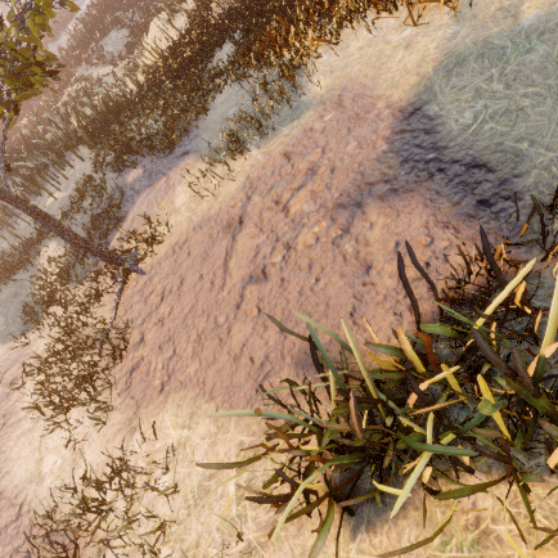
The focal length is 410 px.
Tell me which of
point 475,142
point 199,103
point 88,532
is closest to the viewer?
point 475,142

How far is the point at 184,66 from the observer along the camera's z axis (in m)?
14.1

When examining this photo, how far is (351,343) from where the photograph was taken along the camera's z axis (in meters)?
3.20

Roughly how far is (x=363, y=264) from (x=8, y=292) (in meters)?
9.50

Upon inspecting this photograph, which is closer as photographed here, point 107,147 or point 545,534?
point 545,534

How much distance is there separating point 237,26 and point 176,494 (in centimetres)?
1325

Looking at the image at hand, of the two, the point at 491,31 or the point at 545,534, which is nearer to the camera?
the point at 545,534

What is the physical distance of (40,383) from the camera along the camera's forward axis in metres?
7.11

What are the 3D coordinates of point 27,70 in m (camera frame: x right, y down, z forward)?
(-3.18, -2.61, 5.36)

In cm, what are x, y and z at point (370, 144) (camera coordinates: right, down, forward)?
(117, -170, 547)

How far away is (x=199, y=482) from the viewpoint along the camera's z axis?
4.36 m

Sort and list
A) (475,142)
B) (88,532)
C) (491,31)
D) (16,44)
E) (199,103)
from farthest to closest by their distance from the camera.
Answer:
(199,103)
(16,44)
(491,31)
(88,532)
(475,142)

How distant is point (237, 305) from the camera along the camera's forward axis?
551cm

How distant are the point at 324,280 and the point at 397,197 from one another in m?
1.24

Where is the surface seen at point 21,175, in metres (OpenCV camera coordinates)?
(-8.37, -3.30, 13.48)

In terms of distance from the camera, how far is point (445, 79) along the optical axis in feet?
17.2

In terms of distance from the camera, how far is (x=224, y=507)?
4.02 m

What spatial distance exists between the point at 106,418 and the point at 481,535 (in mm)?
4776

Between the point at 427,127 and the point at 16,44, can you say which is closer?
the point at 427,127

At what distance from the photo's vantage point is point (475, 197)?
4.14 meters

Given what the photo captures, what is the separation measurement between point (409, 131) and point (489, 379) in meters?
3.29

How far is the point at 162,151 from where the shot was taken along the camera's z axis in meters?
9.47

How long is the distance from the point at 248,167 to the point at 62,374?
4.67m
